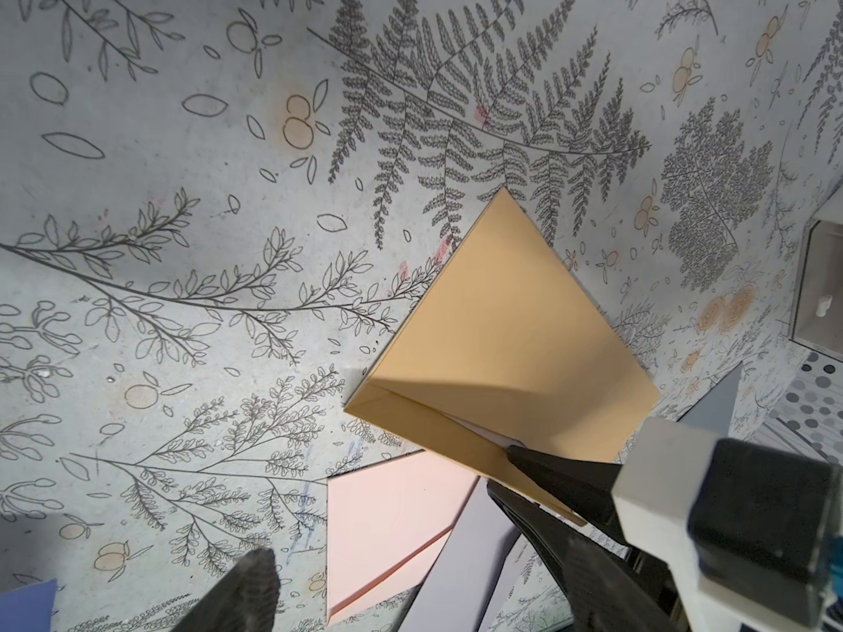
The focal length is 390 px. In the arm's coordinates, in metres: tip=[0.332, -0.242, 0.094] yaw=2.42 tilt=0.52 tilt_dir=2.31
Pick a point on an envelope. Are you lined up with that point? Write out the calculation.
Envelope: pixel (395, 504)
Going straight down, the gripper lands at: (314, 380)
Gap right in the image ≈ 0.032 m
Gap up in the image ≈ -0.088 m
Image right, in the arm's axes = (cos(yaw), sin(yaw)) = (cos(2.42), sin(2.42)) = (-0.751, 0.661)
Image up, in the arm's axes = (-sin(yaw), cos(yaw)) = (-0.661, -0.751)
Move = gap right × image right + gap up × image up = 0.032 × (-0.751, 0.661) + (-0.088) × (-0.661, -0.751) = (0.034, 0.087) m
Target = tip + move = (0.332, -0.242) + (0.034, 0.087) = (0.366, -0.155) m
Distance to move = √(0.034² + 0.087²) = 0.093 m
Lined up (within 0.02 m)? 0.093 ≥ 0.02, so no
